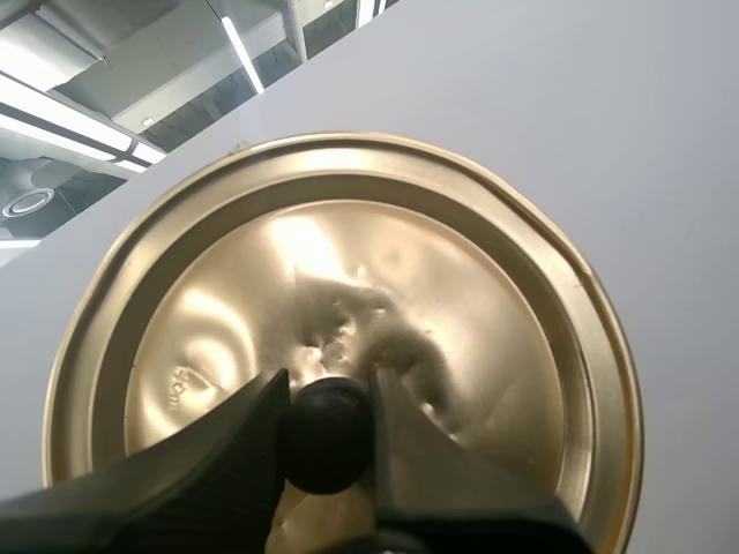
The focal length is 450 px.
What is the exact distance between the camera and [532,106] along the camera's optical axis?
389 mm

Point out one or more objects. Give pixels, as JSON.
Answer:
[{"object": "gold lid", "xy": [346, 266]}]

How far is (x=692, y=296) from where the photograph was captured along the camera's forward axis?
1.180 feet

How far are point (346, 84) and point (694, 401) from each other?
1.284 ft

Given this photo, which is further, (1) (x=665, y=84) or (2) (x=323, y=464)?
(1) (x=665, y=84)

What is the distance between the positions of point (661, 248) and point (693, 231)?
0.031 m

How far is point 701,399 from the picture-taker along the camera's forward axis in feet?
1.165

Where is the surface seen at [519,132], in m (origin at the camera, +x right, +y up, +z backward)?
(0.123, 0.119, -0.385)

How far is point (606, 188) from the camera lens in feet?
1.220

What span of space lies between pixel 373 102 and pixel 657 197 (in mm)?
252

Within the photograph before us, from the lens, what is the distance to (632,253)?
1.190ft

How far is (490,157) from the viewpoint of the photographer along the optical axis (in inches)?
15.01

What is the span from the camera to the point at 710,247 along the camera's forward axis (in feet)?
1.188

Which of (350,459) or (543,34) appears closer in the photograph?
(350,459)

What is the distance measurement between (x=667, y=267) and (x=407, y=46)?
0.960 ft

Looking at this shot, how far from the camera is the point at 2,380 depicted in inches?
13.87

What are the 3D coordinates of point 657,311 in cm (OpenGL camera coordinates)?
(22.6, -3.2, -35.8)
